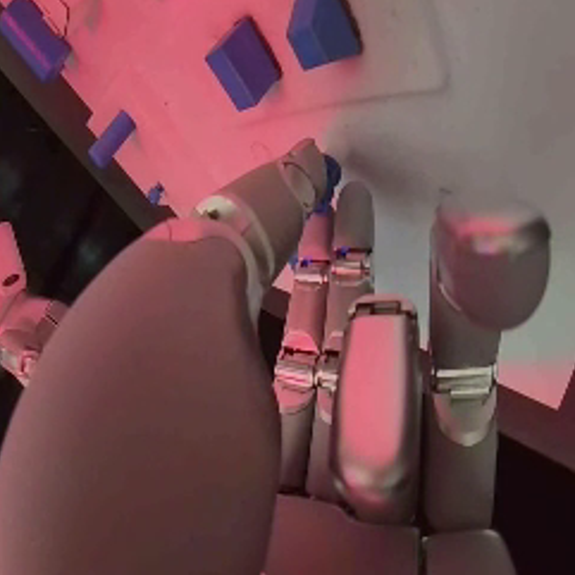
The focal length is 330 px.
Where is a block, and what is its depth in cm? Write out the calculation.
Location: (242, 63)
Edge pixels: (227, 37), (263, 93)
Apparent span = √((263 - 227)² + (93 - 37)²) = 67 px
Actual span ≈ 2.0 cm
Distance from the camera = focal length · actual span / apparent span = 330 · 2.0 / 67 = 9.9 cm
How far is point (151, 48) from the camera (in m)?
0.16
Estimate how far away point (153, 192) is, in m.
0.29
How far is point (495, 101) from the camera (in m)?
0.07
